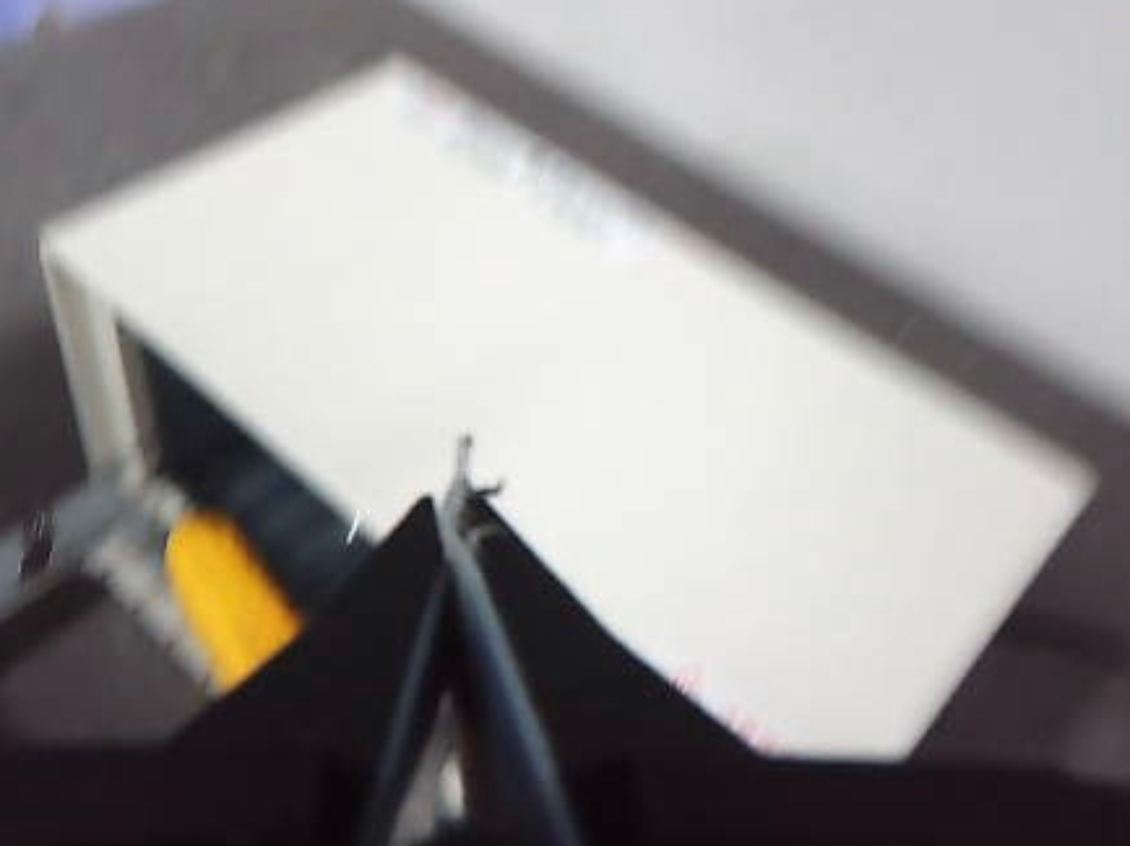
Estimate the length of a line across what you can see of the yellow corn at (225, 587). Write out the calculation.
True size ≈ 3.7 cm
Edges: (185, 618), (260, 562)
Apparent size = √((260 - 185)² + (618 - 562)²) = 94 px
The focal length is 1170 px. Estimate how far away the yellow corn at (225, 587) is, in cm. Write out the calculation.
Distance = focal length × true size / apparent size = 1170 × 3.7 / 94 = 46.1 cm
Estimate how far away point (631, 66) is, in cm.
85.7
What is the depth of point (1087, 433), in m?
0.711
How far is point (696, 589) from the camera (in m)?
0.375
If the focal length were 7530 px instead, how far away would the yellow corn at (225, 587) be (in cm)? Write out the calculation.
Distance = focal length × true size / apparent size = 7530 × 3.7 / 94 = 296.4 cm
